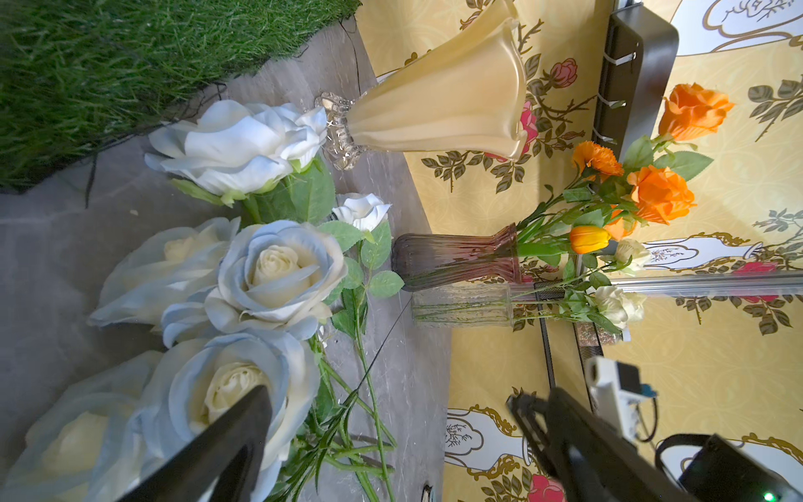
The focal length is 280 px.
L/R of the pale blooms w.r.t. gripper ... left
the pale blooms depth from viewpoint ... 14 cm
